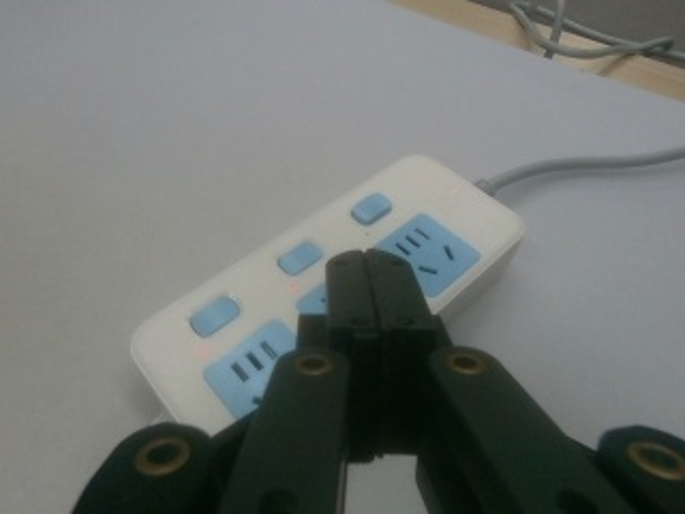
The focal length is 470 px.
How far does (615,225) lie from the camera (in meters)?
0.259

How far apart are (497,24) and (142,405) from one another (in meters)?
0.442

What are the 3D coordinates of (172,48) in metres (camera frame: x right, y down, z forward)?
(-0.128, -0.157, 0.342)

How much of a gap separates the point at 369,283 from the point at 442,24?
0.354 m

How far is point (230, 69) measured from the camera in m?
0.331

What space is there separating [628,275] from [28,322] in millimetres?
287

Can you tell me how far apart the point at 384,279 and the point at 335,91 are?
24.8cm

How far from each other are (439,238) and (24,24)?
36.6 cm

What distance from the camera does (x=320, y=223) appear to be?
0.208 m

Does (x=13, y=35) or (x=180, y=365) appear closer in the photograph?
(x=180, y=365)

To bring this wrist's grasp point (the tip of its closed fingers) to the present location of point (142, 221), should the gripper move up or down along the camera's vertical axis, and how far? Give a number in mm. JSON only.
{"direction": "up", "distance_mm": 25}

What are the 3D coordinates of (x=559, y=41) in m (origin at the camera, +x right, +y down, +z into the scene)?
(0.184, -0.183, 0.401)

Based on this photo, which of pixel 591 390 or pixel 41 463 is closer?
pixel 41 463

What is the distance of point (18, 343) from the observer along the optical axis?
0.194 m

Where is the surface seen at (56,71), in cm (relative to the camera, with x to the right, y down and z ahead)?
(-20.0, -13.0, 31.5)

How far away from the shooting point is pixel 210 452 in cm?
5.8

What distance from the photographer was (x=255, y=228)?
9.58 inches

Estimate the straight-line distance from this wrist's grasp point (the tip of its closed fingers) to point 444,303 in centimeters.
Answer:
8.3

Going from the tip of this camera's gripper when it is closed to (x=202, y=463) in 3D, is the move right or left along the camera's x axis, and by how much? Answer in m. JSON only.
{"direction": "left", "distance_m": 0.021}

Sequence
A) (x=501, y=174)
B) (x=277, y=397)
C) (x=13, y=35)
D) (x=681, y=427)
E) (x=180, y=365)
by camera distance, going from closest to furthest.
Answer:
(x=277, y=397) → (x=180, y=365) → (x=681, y=427) → (x=501, y=174) → (x=13, y=35)

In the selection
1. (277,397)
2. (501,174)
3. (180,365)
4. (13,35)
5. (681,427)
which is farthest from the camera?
(13,35)

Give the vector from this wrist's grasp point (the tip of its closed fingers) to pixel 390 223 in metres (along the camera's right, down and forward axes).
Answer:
(0.018, -0.021, 0.098)

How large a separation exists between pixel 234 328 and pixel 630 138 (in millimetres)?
289

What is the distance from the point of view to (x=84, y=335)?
19.9cm

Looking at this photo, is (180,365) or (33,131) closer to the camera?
(180,365)

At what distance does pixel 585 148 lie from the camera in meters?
0.303

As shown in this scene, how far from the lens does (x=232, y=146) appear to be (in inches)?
11.07
